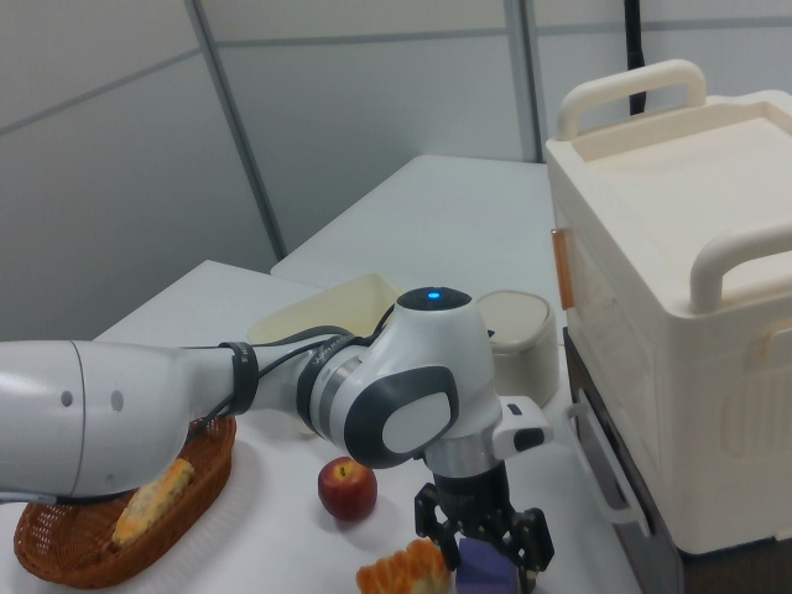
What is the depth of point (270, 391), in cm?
70.2
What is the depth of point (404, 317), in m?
0.668
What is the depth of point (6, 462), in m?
0.466
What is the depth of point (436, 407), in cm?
65.0
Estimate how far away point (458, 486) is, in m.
0.736
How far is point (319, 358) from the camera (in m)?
0.693
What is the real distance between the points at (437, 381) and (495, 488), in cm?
16.0
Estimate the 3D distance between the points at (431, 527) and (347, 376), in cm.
27.9
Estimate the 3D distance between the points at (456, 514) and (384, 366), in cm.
20.5
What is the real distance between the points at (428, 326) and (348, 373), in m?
0.081
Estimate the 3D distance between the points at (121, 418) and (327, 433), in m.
0.210
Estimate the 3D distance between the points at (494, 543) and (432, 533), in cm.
8.9
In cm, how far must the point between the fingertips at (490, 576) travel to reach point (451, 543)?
5.5
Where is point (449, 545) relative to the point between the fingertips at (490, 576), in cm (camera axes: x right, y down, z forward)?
-4.4, -3.1, 1.0
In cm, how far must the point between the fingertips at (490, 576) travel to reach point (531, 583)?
5.6
